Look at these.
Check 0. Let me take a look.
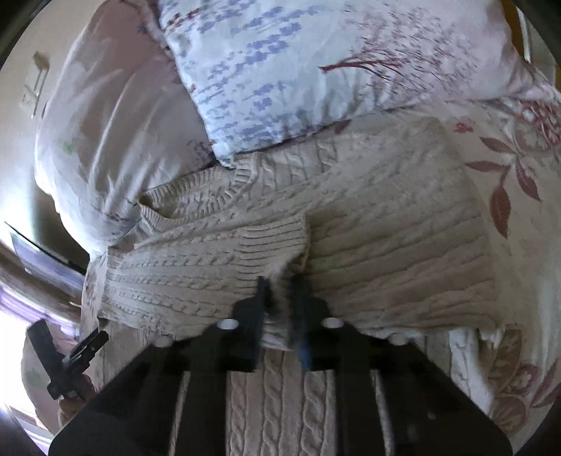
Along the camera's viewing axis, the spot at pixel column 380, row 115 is 0.16 m out.
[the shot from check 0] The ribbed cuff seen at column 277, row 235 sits 0.15 m from the camera.
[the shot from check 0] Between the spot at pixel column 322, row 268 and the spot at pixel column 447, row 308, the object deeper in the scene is the spot at pixel column 322, row 268.
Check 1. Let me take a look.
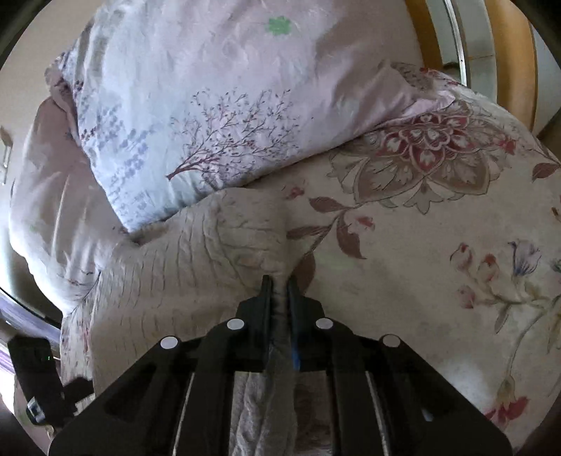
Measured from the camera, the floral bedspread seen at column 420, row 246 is 0.11 m away.
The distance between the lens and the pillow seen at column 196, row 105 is 0.15 m.
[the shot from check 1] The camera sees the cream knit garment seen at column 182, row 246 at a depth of 0.16 m.
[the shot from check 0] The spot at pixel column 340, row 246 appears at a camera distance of 0.12 m.
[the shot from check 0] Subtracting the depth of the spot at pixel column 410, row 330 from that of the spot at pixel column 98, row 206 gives 0.18 m.
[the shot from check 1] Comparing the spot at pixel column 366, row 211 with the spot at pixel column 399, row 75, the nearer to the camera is the spot at pixel column 366, row 211.
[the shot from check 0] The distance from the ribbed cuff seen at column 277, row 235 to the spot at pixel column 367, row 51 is 0.15 m.
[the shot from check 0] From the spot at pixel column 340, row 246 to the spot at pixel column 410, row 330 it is 0.06 m.
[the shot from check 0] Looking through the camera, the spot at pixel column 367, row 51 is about 0.11 m away.
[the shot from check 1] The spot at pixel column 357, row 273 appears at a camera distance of 0.13 m.
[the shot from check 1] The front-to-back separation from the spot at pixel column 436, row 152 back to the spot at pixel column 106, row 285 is 0.04 m.
